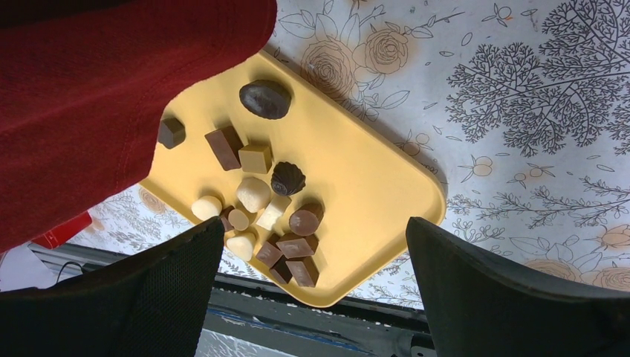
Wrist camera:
Left or right: which way does the yellow tray at pixel x=374, y=189 travel to reach the red garment at pixel x=97, y=66 in this shot?
=> left
With respect to the camera, is the red garment at pixel x=97, y=66 moved farther or closer when it's brought to the yellow tray at pixel x=374, y=189?
=> farther
If someone slid the yellow tray at pixel x=374, y=189 over to the red garment at pixel x=97, y=66, would it travel up or down in the frame?
=> up
